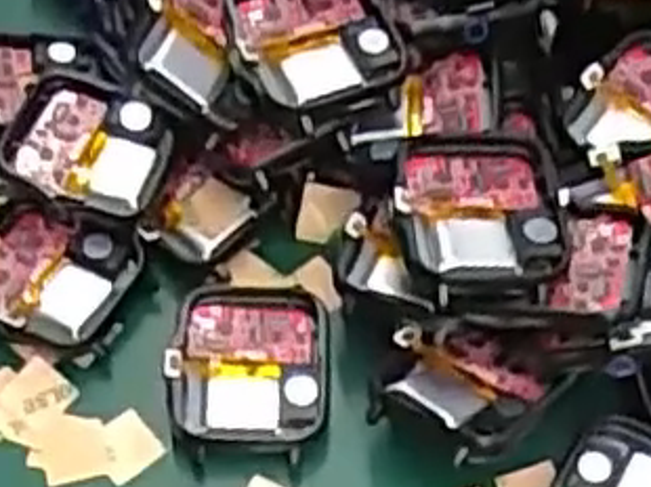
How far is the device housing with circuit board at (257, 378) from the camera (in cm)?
32.7
